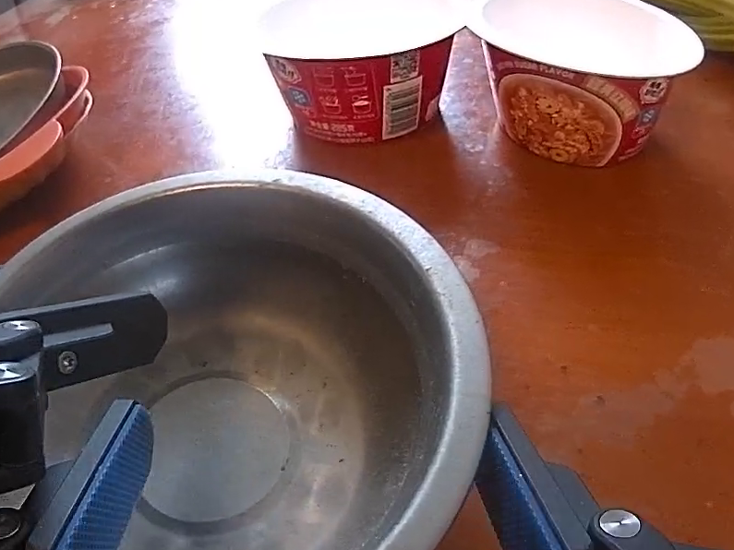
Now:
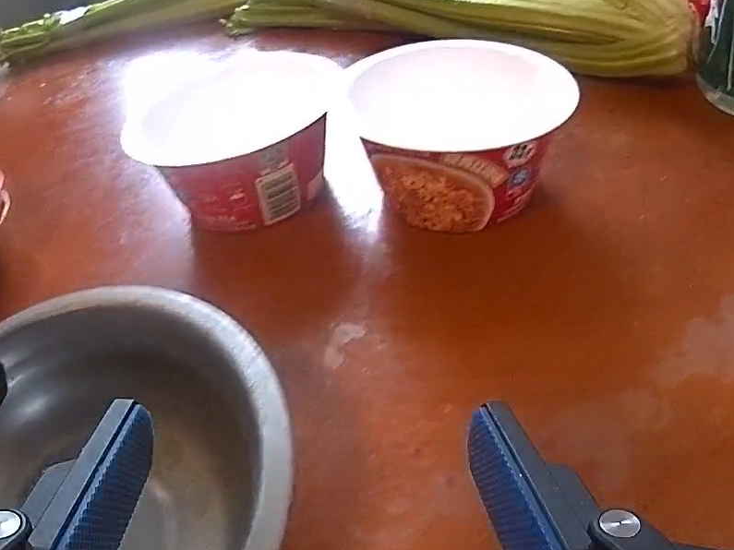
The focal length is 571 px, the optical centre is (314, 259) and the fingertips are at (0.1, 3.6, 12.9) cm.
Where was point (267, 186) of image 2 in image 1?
[393, 97]
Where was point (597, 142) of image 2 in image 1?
[699, 105]
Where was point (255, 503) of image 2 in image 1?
[444, 408]
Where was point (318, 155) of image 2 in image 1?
[441, 74]
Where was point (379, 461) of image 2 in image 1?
[526, 377]
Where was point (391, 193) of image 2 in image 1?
[517, 118]
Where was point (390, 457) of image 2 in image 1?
[537, 373]
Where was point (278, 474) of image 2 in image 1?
[473, 377]
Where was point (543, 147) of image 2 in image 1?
[669, 90]
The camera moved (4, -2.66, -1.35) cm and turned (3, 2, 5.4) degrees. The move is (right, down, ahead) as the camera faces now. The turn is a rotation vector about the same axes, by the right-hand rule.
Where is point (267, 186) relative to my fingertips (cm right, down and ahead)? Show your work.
In image 1: (393, 97)
Lens distortion: small
Corrected for the turn = (393, 97) rotated by (-3, -2, -5.4) degrees = (358, 124)
Parallax in x = 358 - 267 = 91 px
Pixels from centre = 358 - 314 = 44 px
Depth = (focal length * move right - pixels from centre * move ahead) / parallax = (571 * 4 - 44 * (-1.35)) / 91 = (2284 - (-59.4)) / 91 = 2343.4 / 91 = 25.8 cm
Right of the camera = (x - centre x) * depth / focal length = (267 - 314) * 25.8 / 571 = -2.1 cm
Down from the camera = (y - centre y) * depth / focal length = (186 - 259) * 25.8 / 571 = -3.3 cm
Offset = (right, down, depth) - fingertips = (-2.1, -3.3, 25.8) - (0.1, 3.6, 12.9) = (-2.2, -6.9, 12.9) cm
Is that point where the fingertips would close? no
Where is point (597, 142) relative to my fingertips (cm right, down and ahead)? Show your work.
In image 1: (699, 105)
Lens distortion: too large to triangulate
Estimated depth ~ 27.4 cm
Right of the camera ~ 15.1 cm
Down from the camera ~ -6.3 cm
Offset = (right, down, depth) - fingertips = (15.1, -6.3, 27.4) - (0.1, 3.6, 12.9) = (15.0, -9.9, 14.5) cm
Is that point where the fingertips would close? no
